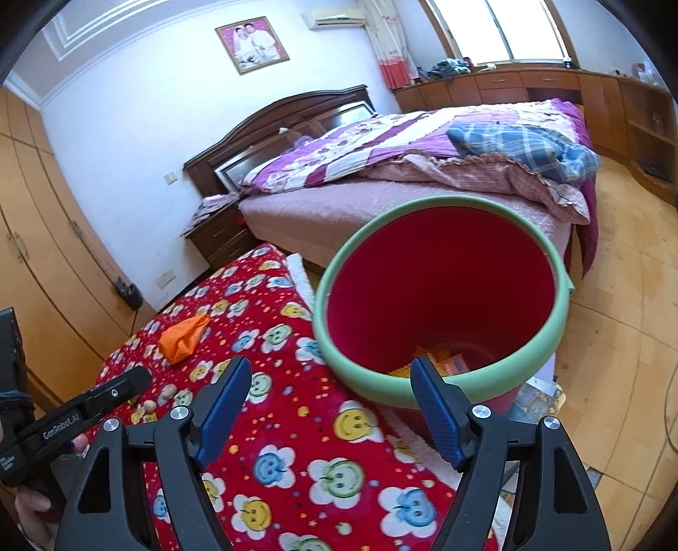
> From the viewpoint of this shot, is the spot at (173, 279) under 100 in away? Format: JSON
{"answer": true}
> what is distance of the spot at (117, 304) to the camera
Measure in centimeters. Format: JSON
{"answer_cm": 121.3}
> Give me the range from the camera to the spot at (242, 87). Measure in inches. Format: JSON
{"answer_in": 67.2}
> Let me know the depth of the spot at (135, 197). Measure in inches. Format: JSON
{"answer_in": 60.2}
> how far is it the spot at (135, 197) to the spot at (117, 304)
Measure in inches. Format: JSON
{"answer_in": 35.5}
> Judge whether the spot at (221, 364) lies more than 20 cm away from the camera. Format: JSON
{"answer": true}
